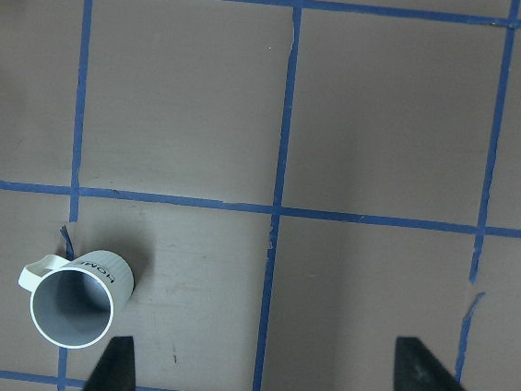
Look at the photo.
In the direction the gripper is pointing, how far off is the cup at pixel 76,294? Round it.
About 13 in, forward only.

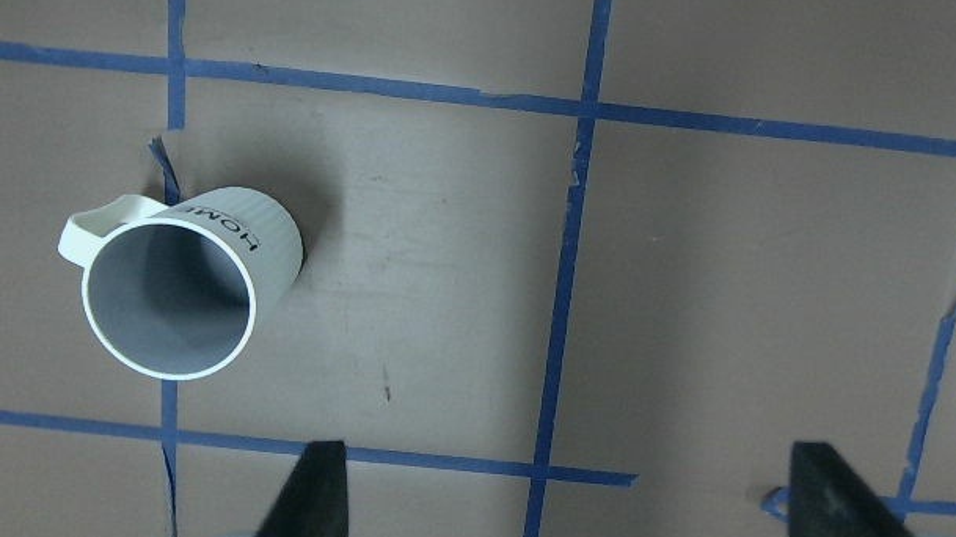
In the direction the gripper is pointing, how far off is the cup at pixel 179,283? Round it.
About 10 in, forward only.

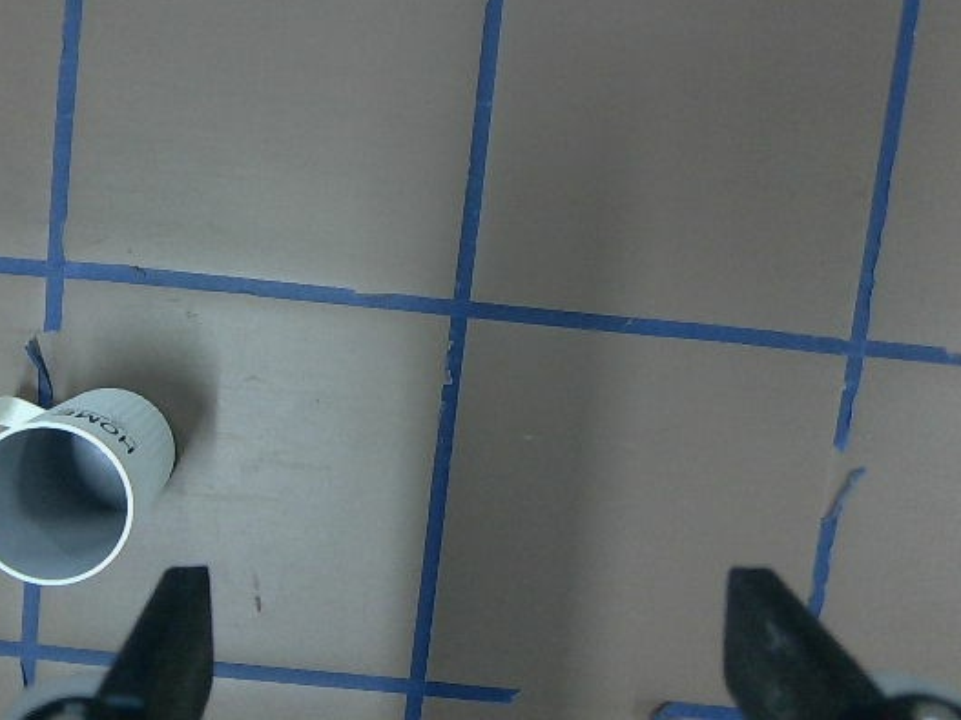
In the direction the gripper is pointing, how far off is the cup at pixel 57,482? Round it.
About 13 in, forward only.

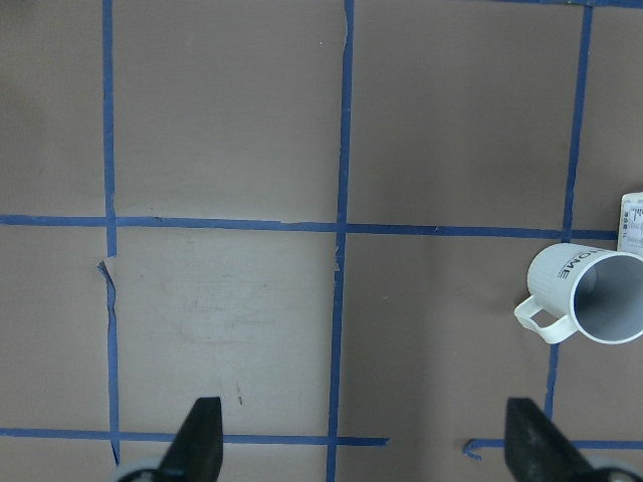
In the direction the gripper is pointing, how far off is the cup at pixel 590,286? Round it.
About 13 in, forward only.

